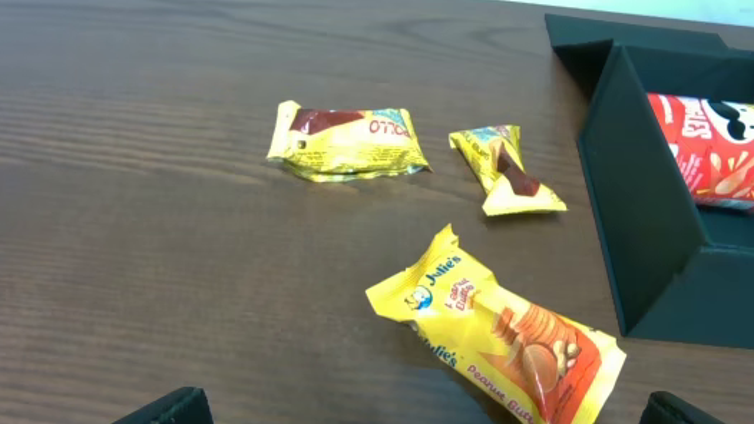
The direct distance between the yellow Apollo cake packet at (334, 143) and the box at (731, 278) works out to 9.0 inches.
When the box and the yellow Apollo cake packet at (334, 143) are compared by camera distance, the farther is the yellow Apollo cake packet.
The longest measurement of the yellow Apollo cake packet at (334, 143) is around 3.8 inches.
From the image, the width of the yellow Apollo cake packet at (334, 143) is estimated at 1.8 inches.
